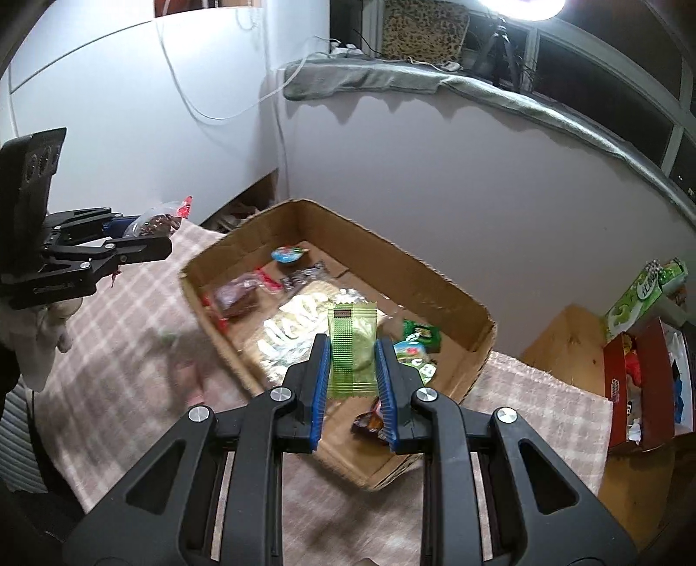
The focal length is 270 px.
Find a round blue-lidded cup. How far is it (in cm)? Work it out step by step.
Position in the image: (286, 255)
Endpoints: (271, 257), (305, 254)
Span in pixels = sqrt((305 - 271)**2 + (257 - 254)**2) = 34 px
Real span ~ 3.9 cm
Depth = focal length * real span / span in pixels = 270 * 3.9 / 34 = 31.0 cm
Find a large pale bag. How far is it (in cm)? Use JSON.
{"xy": [291, 327], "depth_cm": 22.1}
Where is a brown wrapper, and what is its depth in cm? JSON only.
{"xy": [370, 422], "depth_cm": 18.3}
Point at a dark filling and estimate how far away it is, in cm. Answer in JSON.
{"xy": [237, 298], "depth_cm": 23.7}
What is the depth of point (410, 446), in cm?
6.2
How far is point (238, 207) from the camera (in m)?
0.813
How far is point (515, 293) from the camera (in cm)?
65.0
